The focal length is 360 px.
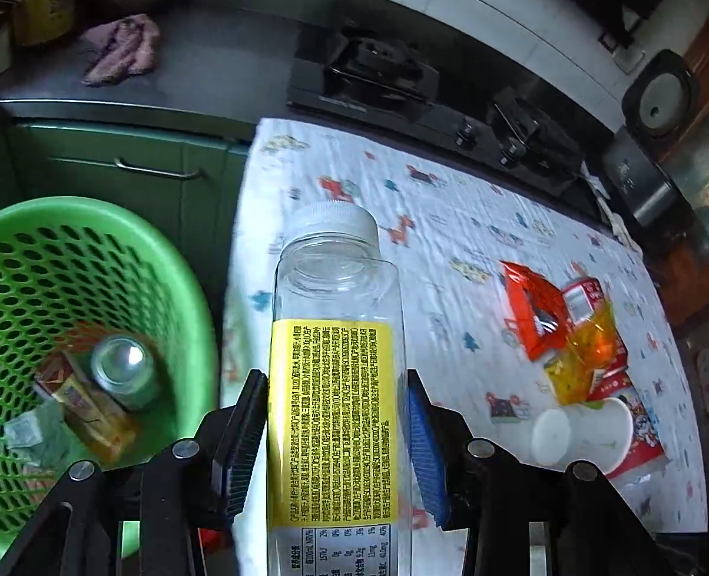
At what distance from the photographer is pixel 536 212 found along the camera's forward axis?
503 millimetres

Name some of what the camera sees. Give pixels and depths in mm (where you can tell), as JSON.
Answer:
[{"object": "green perforated basket", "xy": [55, 210], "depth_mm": 211}, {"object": "pink rag", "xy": [122, 48], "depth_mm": 356}, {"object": "can", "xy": [125, 369], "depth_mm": 288}, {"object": "clear plastic bottle", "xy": [337, 284]}, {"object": "gas stove", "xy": [378, 72], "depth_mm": 565}]

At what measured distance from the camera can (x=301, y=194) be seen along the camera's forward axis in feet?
1.08

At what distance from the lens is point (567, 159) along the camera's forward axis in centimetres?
72.3

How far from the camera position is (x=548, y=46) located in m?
0.74

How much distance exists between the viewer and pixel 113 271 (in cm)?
26.8

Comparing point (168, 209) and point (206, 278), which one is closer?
point (168, 209)

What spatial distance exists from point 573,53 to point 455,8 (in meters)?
0.39

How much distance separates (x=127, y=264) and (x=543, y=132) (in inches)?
31.79

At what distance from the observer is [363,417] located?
96 millimetres

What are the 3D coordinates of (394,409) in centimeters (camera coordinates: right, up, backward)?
(1.2, -3.5, -9.9)

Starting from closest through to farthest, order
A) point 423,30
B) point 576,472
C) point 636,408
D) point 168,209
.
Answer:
1. point 576,472
2. point 636,408
3. point 168,209
4. point 423,30

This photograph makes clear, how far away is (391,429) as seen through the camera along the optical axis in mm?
97

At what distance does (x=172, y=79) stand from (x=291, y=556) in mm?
531

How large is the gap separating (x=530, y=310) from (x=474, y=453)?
28.5cm

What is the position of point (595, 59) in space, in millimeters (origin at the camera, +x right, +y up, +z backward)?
(735, 677, -743)

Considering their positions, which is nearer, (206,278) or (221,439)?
(221,439)

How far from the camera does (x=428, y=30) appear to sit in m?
0.72
